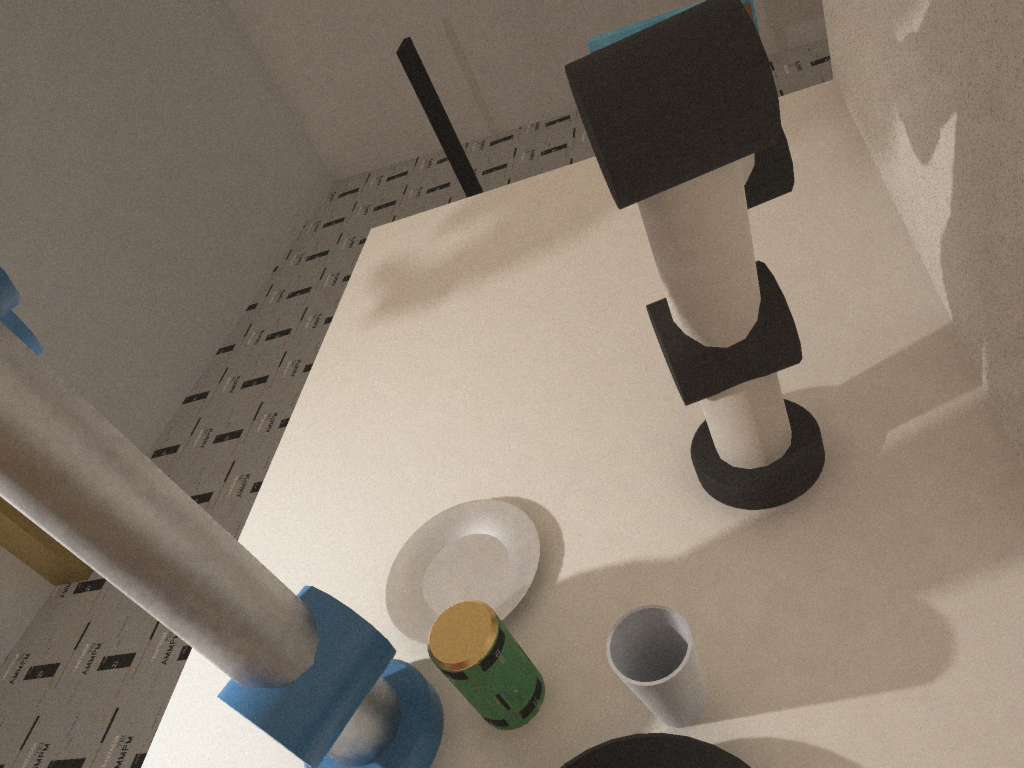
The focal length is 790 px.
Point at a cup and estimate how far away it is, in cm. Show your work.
Pixel: (654, 657)
Edges: (622, 616), (705, 705)
Span in pixels = √((705 − 622)² + (705 − 616)²) = 122 px
Physical span ≈ 10.1 cm
Distance = focal length × physical span ÷ span in pixels = 790 × 10.1 ÷ 122 = 65.4 cm
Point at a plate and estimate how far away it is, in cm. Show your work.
Pixel: (462, 564)
Edges: (385, 591), (539, 544)
Span in pixels = √((539 − 385)² + (591 − 544)²) = 161 px
Physical span ≈ 18.4 cm
Distance = focal length × physical span ÷ span in pixels = 790 × 18.4 ÷ 161 = 90.3 cm
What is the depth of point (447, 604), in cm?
85.4
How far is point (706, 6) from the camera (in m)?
0.483
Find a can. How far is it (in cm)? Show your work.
Pixel: (486, 664)
Edges: (459, 691), (515, 640)
Span in pixels = √((515 − 459)² + (691 − 640)²) = 76 px
Physical span ≈ 6.3 cm
Distance = focal length × physical span ÷ span in pixels = 790 × 6.3 ÷ 76 = 65.5 cm
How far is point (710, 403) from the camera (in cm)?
74.6
